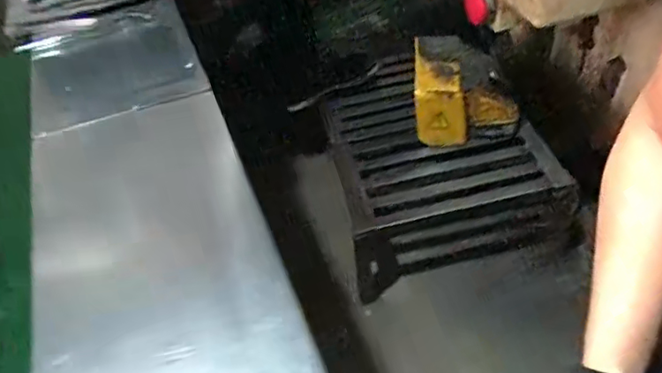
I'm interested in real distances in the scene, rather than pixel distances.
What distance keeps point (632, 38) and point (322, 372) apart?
3.758 feet

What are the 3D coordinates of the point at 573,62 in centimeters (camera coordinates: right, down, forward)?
(54.9, -28.1, 130.9)

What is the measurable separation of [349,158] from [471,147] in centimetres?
27.5

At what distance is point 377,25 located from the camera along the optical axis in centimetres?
145.1

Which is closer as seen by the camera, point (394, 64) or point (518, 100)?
point (518, 100)

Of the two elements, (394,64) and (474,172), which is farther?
(394,64)

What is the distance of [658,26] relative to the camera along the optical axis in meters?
1.254

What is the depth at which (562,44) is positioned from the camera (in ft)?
4.284

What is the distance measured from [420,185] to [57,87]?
0.714m

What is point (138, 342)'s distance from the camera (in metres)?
0.495

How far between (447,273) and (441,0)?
0.620 meters

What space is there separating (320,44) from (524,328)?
0.811 meters

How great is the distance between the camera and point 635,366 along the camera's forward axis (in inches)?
16.71

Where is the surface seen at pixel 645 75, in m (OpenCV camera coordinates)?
(0.692, -0.244, 1.270)

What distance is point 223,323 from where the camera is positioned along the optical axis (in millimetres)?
496

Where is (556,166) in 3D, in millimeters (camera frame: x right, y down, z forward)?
(479, -42, 1228)

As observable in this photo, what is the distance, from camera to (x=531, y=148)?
4.070 feet

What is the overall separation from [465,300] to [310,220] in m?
0.394

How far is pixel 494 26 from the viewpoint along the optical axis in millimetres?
1030

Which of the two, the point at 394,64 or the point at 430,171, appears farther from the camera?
the point at 394,64

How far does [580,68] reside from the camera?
130.5 cm
